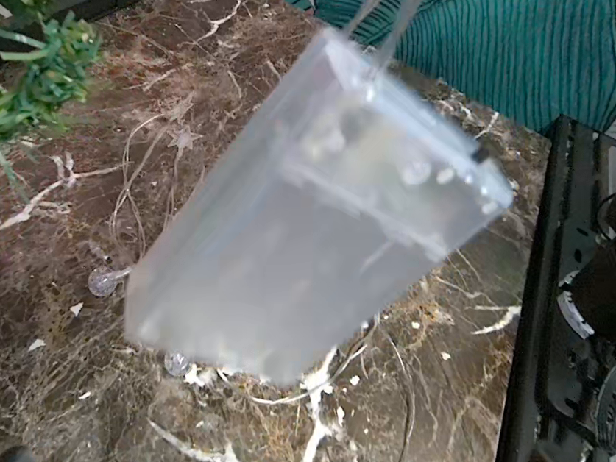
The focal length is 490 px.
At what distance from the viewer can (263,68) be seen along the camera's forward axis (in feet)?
1.666

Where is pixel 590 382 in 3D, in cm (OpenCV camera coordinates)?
(19.1, 9.5, 36.0)

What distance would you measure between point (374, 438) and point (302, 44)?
1.356 feet

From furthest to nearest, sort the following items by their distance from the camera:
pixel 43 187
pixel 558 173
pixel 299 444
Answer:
pixel 558 173
pixel 43 187
pixel 299 444

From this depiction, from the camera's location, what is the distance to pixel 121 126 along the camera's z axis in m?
0.394

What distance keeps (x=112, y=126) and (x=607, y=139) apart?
574 mm

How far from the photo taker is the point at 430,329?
0.364m

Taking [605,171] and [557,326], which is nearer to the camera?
[557,326]

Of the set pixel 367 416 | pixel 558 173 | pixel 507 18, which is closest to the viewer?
pixel 367 416

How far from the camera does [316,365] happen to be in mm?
319

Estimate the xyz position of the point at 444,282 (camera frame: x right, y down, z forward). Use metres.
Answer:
(0.104, 0.036, 0.396)

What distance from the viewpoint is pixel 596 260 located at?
384 millimetres

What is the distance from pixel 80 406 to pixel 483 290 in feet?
0.975

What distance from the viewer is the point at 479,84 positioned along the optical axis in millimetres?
647

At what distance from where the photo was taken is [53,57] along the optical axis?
135 millimetres

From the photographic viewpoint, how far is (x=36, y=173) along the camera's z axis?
34.2 centimetres

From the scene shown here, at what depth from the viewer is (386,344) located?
345 millimetres

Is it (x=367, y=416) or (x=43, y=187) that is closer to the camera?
(x=367, y=416)

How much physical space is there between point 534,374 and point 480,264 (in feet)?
0.292

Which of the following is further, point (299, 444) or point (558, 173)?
point (558, 173)

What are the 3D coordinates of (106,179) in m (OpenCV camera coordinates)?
(-0.150, -0.036, 0.357)

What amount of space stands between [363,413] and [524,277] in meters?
0.199

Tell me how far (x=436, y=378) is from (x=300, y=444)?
0.106 metres
